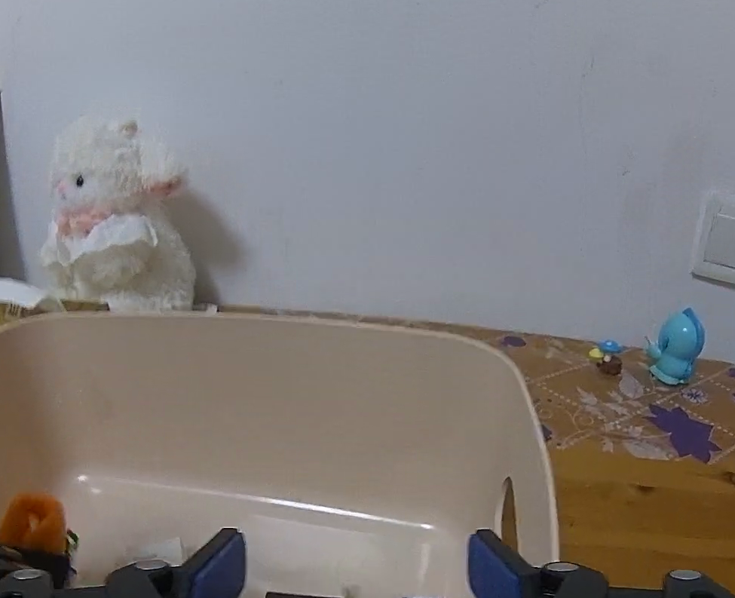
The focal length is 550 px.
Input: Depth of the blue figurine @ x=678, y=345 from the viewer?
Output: 45.8 cm
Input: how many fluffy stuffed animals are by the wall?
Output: One
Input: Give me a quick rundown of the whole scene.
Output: A large plastic tub sits in front of the camera on a wooden surface, with a few items inside at the lower left. Behind it, a fluffy plush leans near a pale wall, and small toys stand on a patterned covering to the right. Dark gripper parts show along the bottom edge.
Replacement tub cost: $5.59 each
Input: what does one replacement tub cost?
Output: $5.59
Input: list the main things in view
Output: Beige tub, white plush, blue figurine, small toy, orange fuzzy item, wall switch, gripper parts
